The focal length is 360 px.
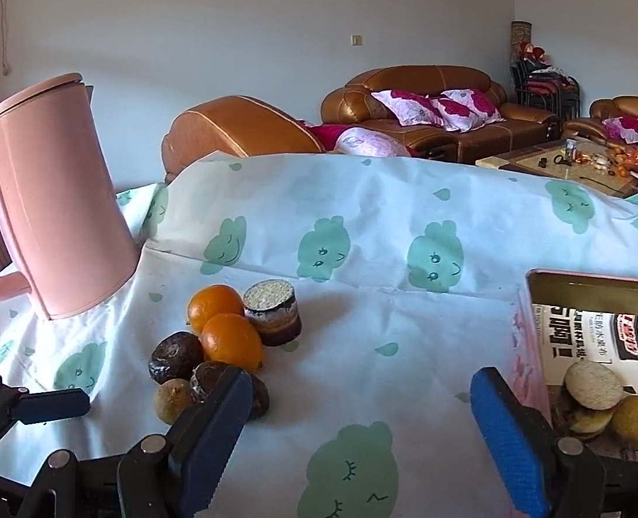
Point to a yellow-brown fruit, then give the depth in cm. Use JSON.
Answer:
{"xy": [632, 421], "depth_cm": 10.5}

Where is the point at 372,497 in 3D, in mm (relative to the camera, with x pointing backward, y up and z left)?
(-129, -104, -21)

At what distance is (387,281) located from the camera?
261 millimetres

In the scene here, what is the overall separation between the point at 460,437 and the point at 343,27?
2894mm

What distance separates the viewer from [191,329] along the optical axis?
245mm

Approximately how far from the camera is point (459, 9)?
9.176 feet

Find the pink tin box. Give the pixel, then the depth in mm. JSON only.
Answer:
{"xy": [635, 284], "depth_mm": 158}

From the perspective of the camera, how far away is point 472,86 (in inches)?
112.04

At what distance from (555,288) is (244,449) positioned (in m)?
0.20

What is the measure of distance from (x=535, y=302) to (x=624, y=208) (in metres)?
0.14

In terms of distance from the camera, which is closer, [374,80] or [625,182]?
[625,182]

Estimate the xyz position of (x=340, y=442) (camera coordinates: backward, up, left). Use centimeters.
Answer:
(-15.8, -8.9, -0.9)

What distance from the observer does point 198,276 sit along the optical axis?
302 millimetres

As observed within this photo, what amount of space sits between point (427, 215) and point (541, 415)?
8.52 inches

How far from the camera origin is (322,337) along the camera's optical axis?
0.23m

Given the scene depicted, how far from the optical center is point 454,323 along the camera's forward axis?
0.22 m

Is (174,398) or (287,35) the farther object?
(287,35)

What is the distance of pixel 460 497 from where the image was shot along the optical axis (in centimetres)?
12.1

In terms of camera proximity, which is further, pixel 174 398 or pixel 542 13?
pixel 542 13
